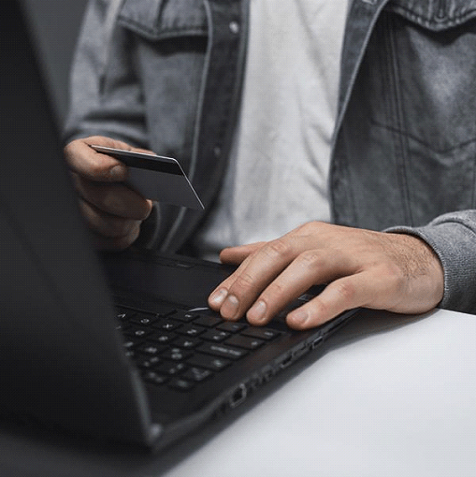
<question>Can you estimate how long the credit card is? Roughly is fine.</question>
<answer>about 4 in</answer>
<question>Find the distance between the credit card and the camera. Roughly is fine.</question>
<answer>about 34 in</answer>
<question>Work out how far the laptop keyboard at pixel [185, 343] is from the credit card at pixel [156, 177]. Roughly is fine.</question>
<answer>about 7 in</answer>
